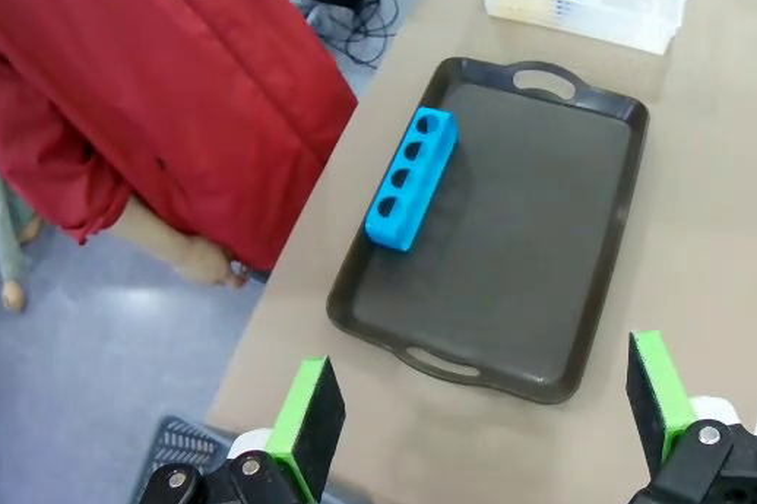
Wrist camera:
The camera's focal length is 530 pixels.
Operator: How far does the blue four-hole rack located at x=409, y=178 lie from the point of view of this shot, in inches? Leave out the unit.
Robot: 24.0
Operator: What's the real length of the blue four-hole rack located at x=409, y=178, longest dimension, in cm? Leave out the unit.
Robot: 17.6
